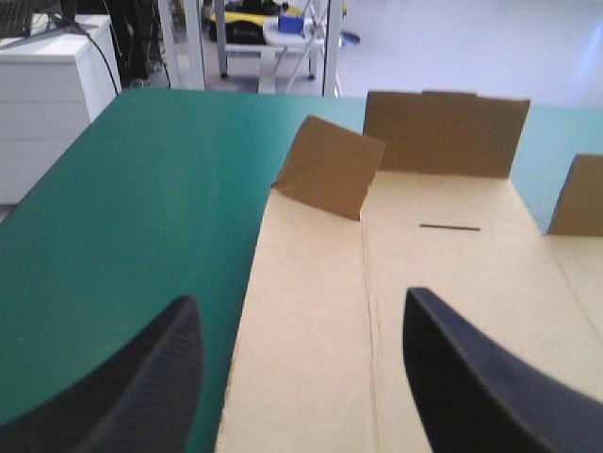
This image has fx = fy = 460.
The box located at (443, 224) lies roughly 39 cm from the fingertips.
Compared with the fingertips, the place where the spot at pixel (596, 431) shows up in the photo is lower.
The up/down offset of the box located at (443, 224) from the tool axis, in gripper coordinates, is 12 cm down.
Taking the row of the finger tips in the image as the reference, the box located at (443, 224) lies above it.
